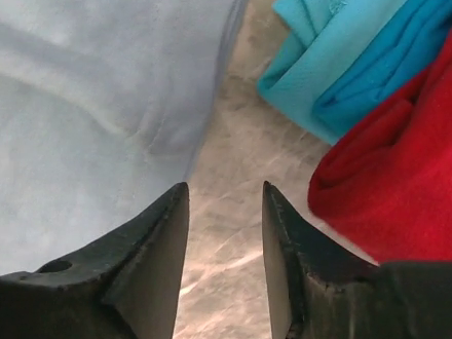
Hit the blue-grey shirt at <35, 52> from its right side, as seen in the image: would it move toward the picture's middle?
No
Drag the folded teal shirt at <364, 11> horizontally toward the nearest side edge of the frame. Which of its sides is at the front, left or right?
Right
Would tapping the blue-grey shirt at <35, 52> from the left move it closer to the middle of the image?
Yes
